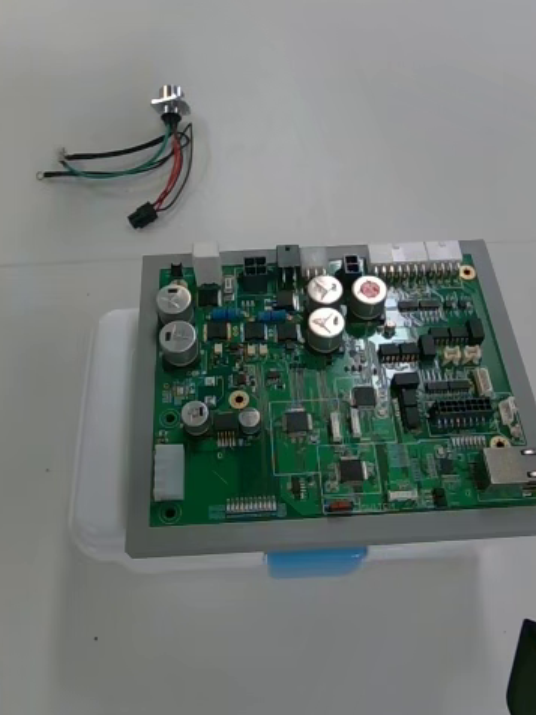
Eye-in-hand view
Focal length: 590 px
**Question:** What's the range from the camera to the spot at (443, 89)?
[A] 636 millimetres
[B] 389 millimetres
**Answer:** [A]

**Question:** how far away is the spot at (415, 147) from the spot at (144, 168)
[A] 267 millimetres
[B] 134 millimetres
**Answer:** [A]

**Question:** Estimate the camera's range to the spot at (144, 168).
[A] 562 millimetres
[B] 1035 millimetres
[C] 305 millimetres
**Answer:** [A]

**Question:** Please compare the spot at (415, 147) and the spot at (335, 455) and say which is nearer to the camera.
[A] the spot at (415, 147)
[B] the spot at (335, 455)
**Answer:** [B]

**Question:** distance from camera to the spot at (379, 260)?
[A] 893 millimetres
[B] 526 millimetres
[C] 310 millimetres
**Answer:** [C]

**Question:** Find the depth of the spot at (286, 83).
[A] 348 millimetres
[B] 189 millimetres
[C] 103 millimetres
[D] 640 millimetres
**Answer:** [D]

